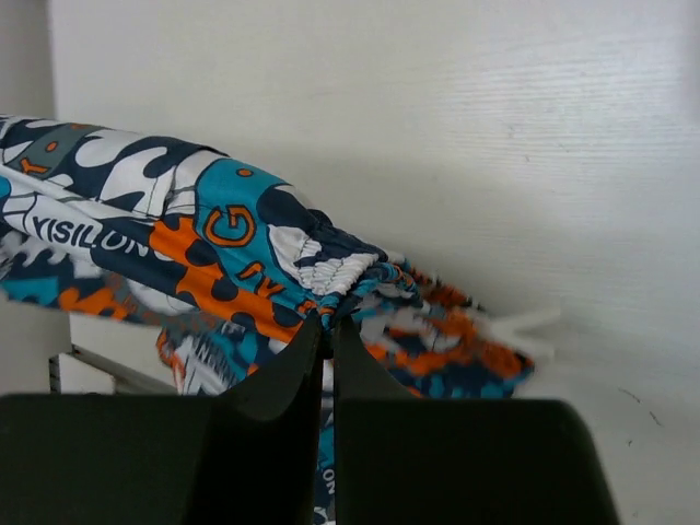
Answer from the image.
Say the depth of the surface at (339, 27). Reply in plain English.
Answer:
The distance between the camera and the surface at (339, 27) comes out to 42.2 centimeters.
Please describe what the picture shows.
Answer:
A black gripper is holding a piece of multicoloured patterned fabric in orange, teal, white and navy above a pale surface.
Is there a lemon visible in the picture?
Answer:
No, there is not.
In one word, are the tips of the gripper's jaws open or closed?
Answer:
Closed
